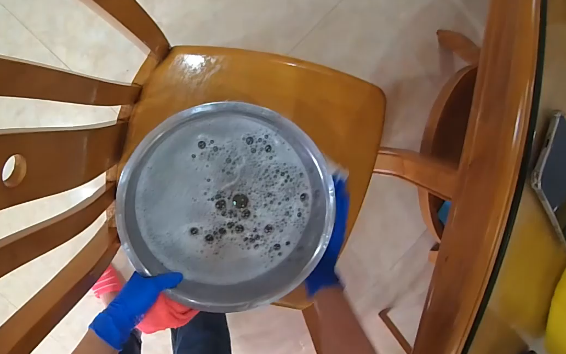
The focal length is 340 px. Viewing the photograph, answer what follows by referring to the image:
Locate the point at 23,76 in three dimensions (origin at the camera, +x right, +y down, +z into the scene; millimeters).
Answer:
(-188, -78, 188)

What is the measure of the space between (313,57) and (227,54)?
50.6 centimetres

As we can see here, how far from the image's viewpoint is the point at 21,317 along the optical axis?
0.823 feet

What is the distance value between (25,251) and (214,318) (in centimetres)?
50.8

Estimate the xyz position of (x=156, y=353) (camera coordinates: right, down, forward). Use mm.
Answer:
(-429, 663, 1068)

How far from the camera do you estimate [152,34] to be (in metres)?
0.36

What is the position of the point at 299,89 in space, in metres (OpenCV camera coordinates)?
(0.029, -0.131, 0.504)

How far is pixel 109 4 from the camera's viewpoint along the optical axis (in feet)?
0.78

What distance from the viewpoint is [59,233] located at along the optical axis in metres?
0.30

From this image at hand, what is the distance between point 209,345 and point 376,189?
802mm

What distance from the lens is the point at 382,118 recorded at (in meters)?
0.54

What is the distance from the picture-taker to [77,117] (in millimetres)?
794

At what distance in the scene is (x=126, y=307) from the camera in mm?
377

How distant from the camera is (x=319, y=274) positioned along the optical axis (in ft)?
1.78

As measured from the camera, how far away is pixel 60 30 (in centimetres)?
69.4
